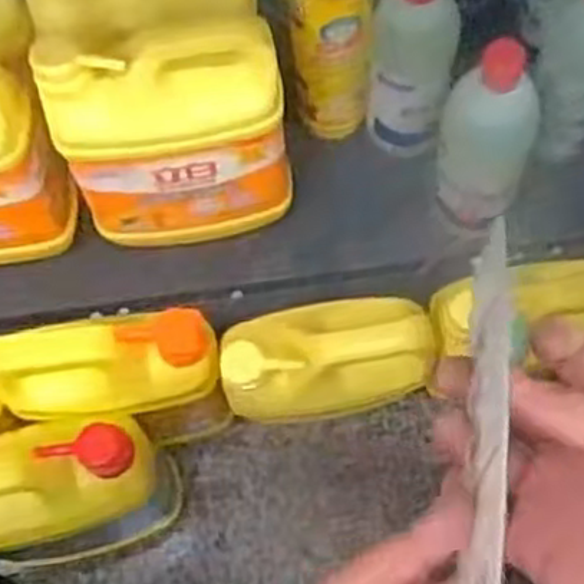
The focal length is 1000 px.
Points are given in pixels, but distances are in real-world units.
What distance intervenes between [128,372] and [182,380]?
0.124 feet

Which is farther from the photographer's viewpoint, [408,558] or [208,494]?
[208,494]

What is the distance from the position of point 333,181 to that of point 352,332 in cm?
18.6

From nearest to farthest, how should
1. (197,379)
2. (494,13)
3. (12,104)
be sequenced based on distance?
1. (12,104)
2. (197,379)
3. (494,13)

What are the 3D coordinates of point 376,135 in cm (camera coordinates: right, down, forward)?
(6.7, -12.4, 78.1)

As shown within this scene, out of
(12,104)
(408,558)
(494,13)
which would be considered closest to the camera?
(408,558)

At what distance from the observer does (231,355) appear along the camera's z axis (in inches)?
25.87

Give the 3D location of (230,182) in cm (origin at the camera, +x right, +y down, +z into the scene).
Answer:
(-4.2, -7.6, 69.0)

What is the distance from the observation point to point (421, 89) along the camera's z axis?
71.1 cm

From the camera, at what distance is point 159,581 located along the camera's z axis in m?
0.833

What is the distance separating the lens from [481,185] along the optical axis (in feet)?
2.286

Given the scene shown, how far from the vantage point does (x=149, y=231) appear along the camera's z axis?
0.732 m

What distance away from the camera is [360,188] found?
32.06 inches

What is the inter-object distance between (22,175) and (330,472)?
1.194ft

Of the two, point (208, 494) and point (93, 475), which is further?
point (208, 494)

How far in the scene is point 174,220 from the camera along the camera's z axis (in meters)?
0.727

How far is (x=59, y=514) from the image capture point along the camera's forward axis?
26.00 inches

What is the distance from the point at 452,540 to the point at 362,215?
0.517 metres

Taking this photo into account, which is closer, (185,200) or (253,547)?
(185,200)

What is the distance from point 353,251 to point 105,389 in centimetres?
25.0

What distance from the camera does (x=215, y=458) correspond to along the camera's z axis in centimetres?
85.1

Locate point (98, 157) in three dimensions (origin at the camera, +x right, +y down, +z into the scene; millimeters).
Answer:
(-121, -85, 632)

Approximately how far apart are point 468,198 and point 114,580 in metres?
0.421
